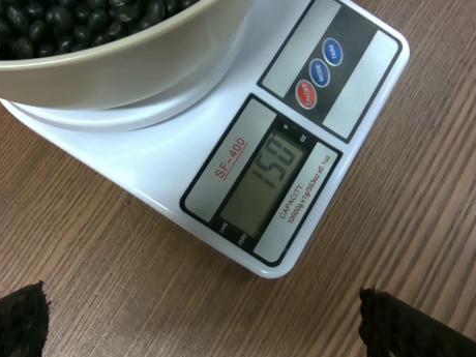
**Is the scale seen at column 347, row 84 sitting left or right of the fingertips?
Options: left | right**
right

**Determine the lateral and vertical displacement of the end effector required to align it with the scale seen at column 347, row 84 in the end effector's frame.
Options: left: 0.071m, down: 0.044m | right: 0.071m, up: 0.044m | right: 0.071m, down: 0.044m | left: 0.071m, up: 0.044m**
right: 0.071m, up: 0.044m

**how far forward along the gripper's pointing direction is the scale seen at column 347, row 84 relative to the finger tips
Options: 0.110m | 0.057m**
0.110m

